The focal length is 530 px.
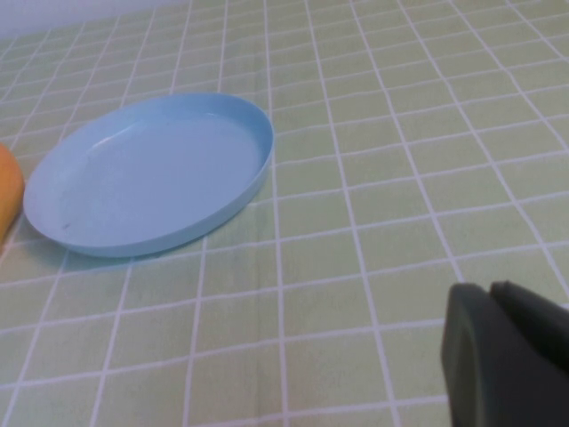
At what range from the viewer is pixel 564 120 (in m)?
0.386

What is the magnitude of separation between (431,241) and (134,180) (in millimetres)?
219

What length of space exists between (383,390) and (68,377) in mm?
159

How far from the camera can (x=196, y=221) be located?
331mm

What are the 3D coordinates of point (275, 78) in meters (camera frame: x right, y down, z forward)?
(-0.001, -0.129, 0.491)

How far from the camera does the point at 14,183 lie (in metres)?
0.395

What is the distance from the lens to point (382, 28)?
21.26 inches

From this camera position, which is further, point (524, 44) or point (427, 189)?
point (524, 44)

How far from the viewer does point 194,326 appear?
29.1cm

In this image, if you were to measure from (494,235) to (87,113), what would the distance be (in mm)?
368

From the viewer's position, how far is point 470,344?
10.0 cm

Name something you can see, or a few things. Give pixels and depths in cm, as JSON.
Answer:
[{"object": "light blue plate", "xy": [152, 170], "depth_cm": 40.6}, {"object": "green checked cloth", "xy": [400, 178], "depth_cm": 36.1}]

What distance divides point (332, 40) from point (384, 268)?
30.8 cm

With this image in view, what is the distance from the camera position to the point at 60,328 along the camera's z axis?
302 mm

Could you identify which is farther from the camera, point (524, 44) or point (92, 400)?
point (524, 44)

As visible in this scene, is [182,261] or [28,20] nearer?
[182,261]

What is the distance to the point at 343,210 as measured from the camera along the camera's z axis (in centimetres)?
34.5

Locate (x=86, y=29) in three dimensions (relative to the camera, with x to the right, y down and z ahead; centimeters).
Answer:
(-23.2, -23.2, 65.9)
